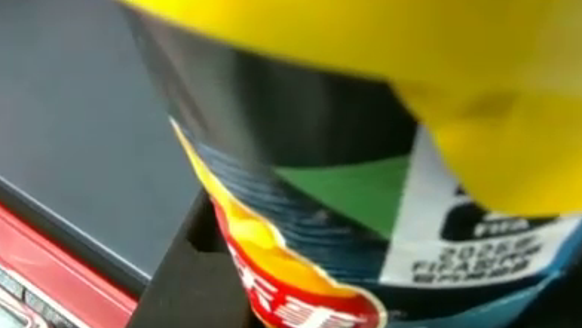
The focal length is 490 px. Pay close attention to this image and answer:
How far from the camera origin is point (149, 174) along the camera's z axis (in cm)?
25.3

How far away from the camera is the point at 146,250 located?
231 mm

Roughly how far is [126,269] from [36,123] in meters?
0.102

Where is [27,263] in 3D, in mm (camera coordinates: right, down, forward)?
(-125, 47, 248)

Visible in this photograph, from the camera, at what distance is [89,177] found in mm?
253

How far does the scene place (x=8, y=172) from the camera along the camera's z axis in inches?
10.01

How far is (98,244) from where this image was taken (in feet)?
0.763

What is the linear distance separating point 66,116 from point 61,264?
0.082m

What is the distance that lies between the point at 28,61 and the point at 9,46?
1.9cm

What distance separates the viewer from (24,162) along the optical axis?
10.14 inches

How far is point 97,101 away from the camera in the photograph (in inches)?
10.95

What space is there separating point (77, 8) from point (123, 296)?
0.640 ft

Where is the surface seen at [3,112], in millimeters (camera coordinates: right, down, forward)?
(-155, -29, 276)

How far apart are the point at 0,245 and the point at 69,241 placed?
42 mm

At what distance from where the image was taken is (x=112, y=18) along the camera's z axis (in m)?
0.314

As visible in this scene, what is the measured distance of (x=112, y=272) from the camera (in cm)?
23.2

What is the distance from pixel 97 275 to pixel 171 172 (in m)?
0.057

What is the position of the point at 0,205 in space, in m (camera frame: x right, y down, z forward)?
(-0.139, 0.020, 0.249)
